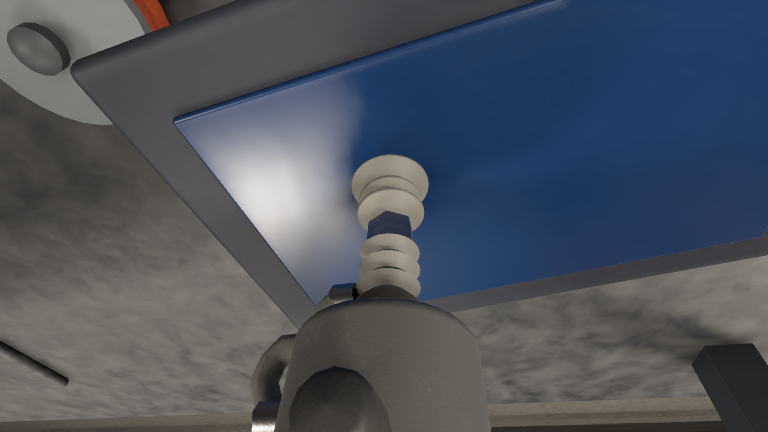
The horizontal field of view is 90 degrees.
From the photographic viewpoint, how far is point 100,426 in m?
3.42

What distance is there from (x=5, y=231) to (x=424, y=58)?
0.56 m

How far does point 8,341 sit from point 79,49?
0.64 metres

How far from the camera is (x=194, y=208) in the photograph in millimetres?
134

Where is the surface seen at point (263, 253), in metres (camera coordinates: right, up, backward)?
(-0.047, -0.015, -0.151)

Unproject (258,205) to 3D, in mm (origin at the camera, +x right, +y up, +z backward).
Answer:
(-42, 4, -130)

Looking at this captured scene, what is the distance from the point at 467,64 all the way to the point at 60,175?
43.6 cm

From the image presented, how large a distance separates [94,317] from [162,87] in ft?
2.01

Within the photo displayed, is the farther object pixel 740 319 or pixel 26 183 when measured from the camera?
pixel 740 319

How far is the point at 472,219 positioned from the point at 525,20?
0.07 metres

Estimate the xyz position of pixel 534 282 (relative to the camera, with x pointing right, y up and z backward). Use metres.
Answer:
(0.066, -0.029, -0.169)

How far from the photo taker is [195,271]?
1.559 ft

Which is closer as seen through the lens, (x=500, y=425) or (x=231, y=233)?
(x=231, y=233)

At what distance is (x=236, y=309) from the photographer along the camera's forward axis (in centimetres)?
53.2

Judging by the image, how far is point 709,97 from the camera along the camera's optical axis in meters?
0.11

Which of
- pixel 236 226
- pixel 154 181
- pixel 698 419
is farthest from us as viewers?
pixel 698 419

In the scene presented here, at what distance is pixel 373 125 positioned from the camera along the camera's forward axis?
11.0cm

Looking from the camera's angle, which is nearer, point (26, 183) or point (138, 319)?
point (26, 183)

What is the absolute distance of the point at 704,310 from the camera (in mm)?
486

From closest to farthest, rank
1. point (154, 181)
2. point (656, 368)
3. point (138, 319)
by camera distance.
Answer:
1. point (154, 181)
2. point (138, 319)
3. point (656, 368)

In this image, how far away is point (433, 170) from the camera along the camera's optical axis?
0.12m

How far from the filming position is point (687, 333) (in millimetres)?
525

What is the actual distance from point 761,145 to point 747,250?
6.2 cm
